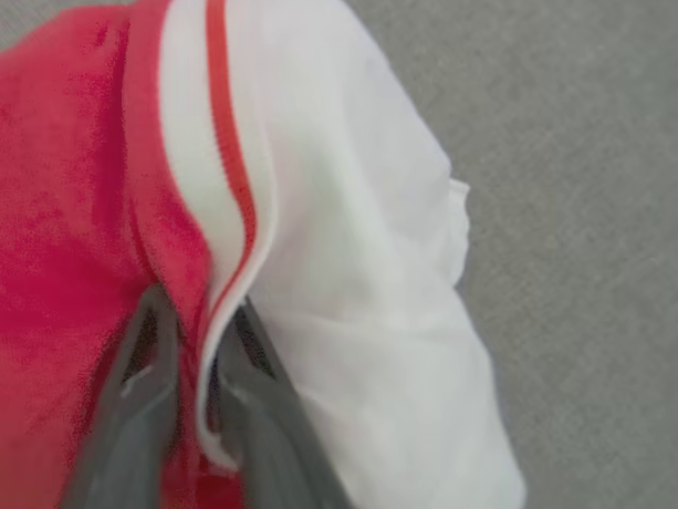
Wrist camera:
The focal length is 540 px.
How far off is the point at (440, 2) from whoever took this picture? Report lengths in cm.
22.2 centimetres
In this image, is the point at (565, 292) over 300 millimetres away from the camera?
No
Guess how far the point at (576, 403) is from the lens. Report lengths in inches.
8.1 inches
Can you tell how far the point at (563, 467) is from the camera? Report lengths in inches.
7.9 inches
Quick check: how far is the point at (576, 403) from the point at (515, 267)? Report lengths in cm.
4.8 centimetres
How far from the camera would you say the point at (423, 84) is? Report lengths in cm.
21.0 centimetres
